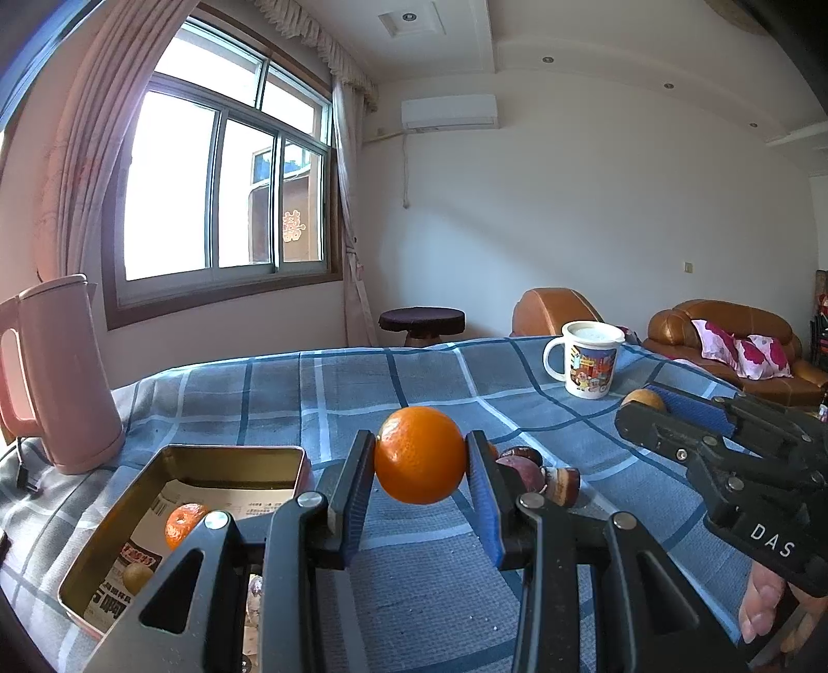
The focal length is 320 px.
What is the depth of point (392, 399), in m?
0.408
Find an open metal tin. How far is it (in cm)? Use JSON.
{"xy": [233, 456], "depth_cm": 23.2}
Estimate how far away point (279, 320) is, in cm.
172.5
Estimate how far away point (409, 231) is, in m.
2.529
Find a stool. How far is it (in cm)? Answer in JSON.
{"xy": [422, 319], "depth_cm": 215.2}
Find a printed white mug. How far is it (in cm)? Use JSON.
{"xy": [590, 359], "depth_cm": 39.9}
